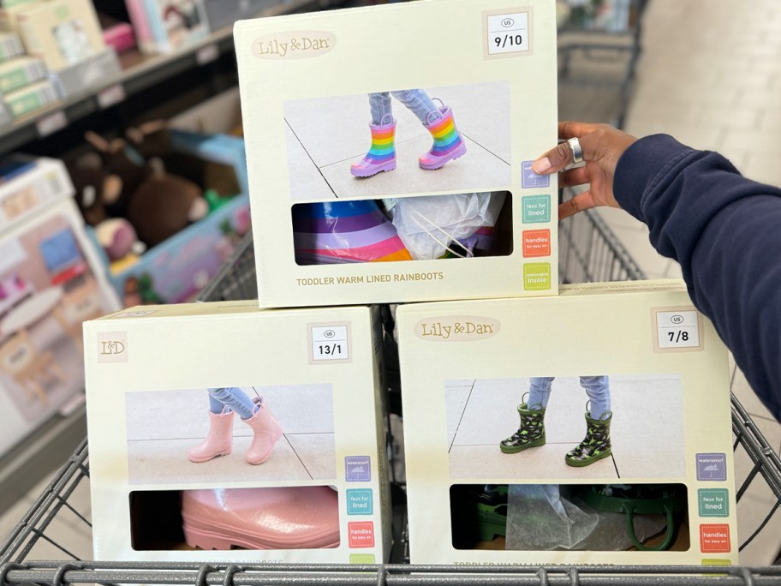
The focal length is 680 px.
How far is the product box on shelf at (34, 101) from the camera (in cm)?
183.7
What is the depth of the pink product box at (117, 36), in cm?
219.7
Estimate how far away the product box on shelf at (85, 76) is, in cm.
195.5
